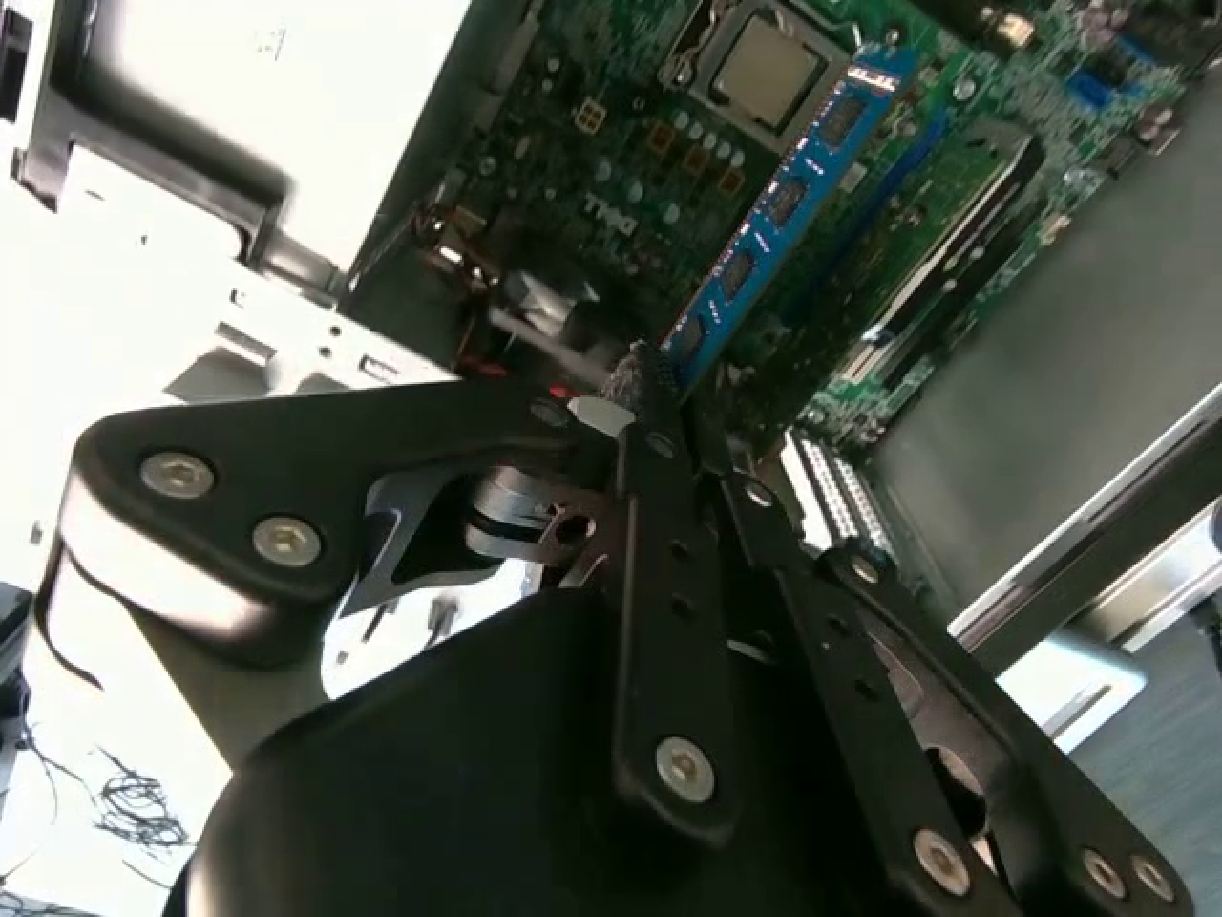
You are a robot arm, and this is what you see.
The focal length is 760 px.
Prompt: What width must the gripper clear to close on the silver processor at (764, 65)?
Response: 3.5 cm.

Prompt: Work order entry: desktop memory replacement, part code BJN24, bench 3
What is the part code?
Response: BJN24

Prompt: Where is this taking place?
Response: Inside an open desktop computer case

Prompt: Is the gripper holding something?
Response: Yes, it is holding a blue circuit stick that looks like a RAM module.

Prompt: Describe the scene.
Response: A black robotic gripper holds a blue memory module over a green motherboard inside an open computer case. A square metallic processor sits in its socket near the top, with expansion slots to the right. The area on the left is very bright, with some thin dark wires at the lower left.

